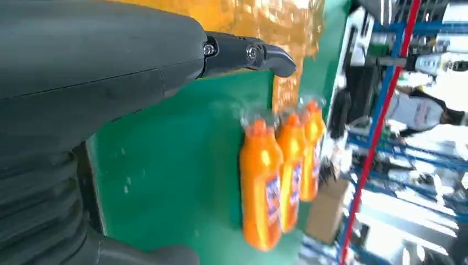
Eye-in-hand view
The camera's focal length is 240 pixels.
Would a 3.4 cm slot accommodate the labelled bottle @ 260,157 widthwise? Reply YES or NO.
NO
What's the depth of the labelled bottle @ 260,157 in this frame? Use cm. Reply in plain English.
The distance between the lens and the labelled bottle @ 260,157 is 38.1 cm.
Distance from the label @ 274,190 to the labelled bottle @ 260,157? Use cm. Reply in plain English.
The label @ 274,190 lies at a distance from the labelled bottle @ 260,157 of about 7.6 cm.
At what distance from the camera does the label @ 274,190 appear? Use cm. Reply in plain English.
The scene depth at the label @ 274,190 is 41.7 cm.
